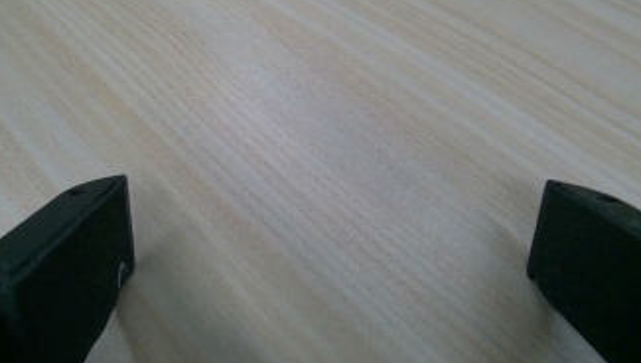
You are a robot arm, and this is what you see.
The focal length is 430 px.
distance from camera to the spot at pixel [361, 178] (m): 0.11
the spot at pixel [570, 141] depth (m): 0.12
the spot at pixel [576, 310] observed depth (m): 0.08
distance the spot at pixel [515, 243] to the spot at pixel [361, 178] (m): 0.04
